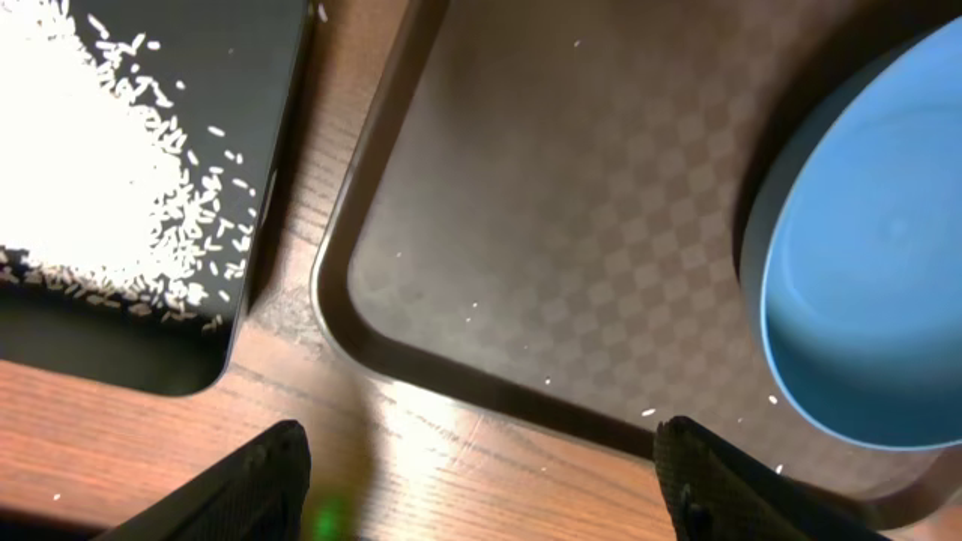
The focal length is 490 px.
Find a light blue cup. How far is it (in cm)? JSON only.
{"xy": [853, 233], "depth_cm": 25.0}
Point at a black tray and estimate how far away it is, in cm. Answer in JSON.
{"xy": [582, 120], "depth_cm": 21.9}
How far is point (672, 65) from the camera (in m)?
0.213
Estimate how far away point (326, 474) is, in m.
0.279
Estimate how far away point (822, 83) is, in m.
0.222
